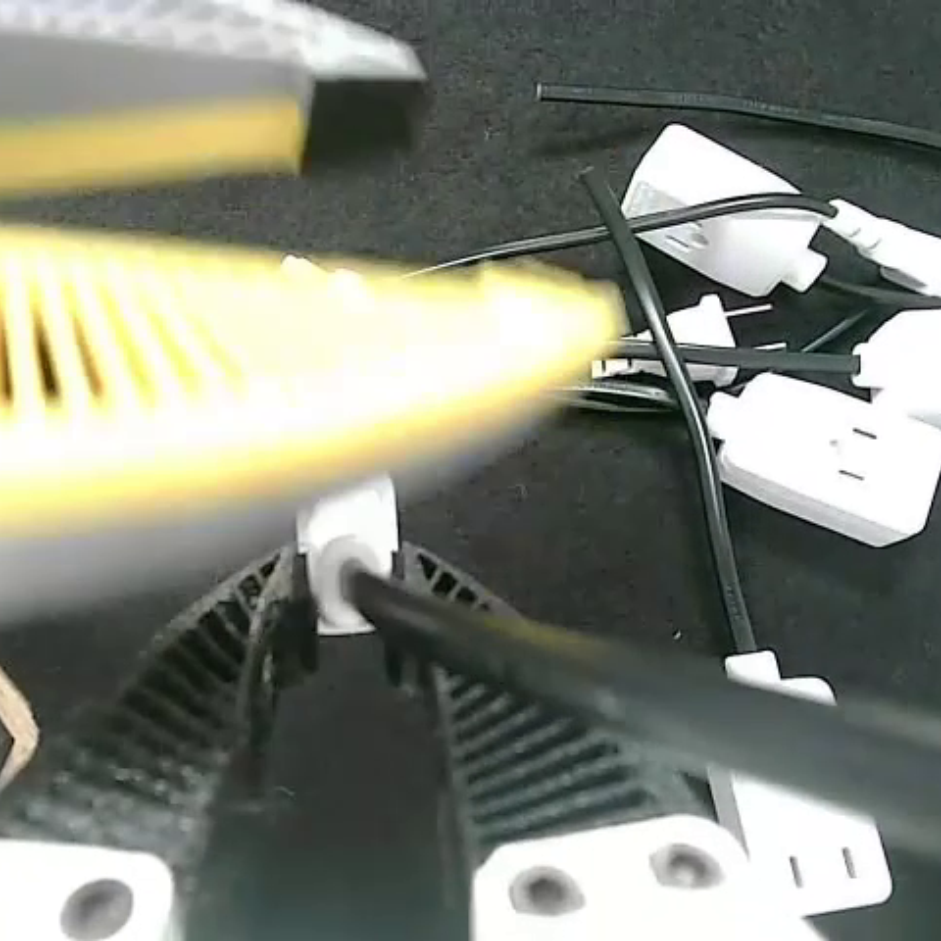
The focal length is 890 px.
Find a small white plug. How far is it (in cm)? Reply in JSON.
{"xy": [926, 263], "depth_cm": 23.8}
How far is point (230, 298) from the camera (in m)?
0.07
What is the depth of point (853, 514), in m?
0.22
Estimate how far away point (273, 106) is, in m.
0.11
